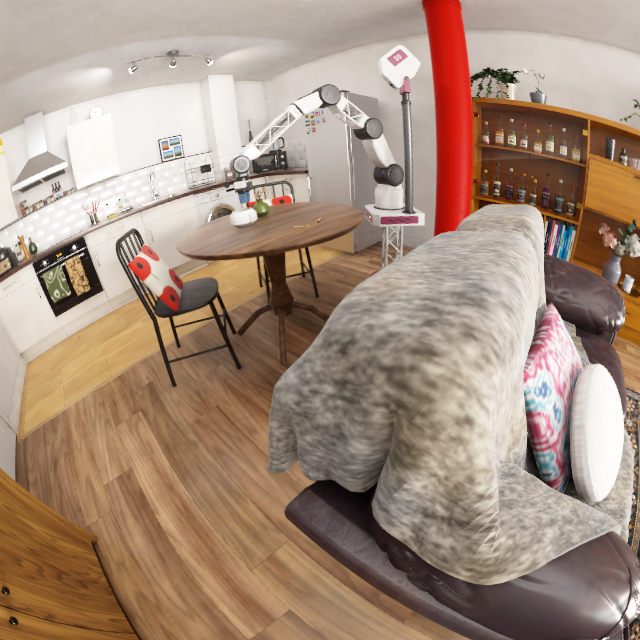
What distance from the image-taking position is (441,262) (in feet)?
1.432

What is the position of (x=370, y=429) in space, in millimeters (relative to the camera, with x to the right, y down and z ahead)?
(59, 129, 312)

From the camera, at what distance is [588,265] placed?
1.664 m

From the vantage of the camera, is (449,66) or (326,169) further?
(326,169)

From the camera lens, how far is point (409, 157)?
4.598 feet

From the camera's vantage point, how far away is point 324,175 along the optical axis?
8.564 feet

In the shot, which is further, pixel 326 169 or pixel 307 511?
pixel 326 169

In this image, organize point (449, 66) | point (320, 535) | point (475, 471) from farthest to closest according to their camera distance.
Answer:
point (449, 66)
point (320, 535)
point (475, 471)

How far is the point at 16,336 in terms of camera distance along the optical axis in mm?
1599

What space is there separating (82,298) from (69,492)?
6.403ft

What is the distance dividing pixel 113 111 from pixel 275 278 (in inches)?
119.32

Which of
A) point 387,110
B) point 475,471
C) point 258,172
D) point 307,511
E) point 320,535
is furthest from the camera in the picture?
point 258,172

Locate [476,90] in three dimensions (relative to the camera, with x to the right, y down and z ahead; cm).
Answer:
(140.1, -205.5, 166.3)

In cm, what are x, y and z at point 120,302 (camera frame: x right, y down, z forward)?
(-212.9, -18.7, 249.9)

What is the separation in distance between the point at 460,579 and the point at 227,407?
1314 millimetres

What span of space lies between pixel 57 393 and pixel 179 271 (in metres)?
1.901

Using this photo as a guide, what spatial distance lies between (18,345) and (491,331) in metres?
3.437

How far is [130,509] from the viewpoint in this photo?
846 mm

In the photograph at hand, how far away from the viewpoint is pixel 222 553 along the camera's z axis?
741mm

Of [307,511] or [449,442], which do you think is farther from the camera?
[307,511]

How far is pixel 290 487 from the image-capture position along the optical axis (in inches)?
38.71

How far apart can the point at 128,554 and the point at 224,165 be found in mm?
3840

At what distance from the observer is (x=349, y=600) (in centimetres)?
58.9
